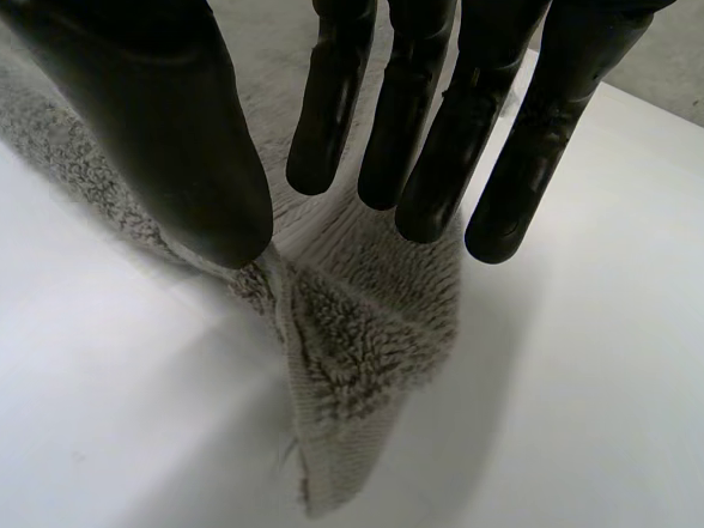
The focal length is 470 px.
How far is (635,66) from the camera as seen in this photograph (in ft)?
1.646

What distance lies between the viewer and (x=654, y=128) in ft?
1.456

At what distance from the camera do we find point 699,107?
488 mm

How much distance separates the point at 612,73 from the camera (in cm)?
51.5

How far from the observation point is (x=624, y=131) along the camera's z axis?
416 mm

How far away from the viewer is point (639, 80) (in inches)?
19.93

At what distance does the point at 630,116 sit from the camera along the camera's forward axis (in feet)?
1.479
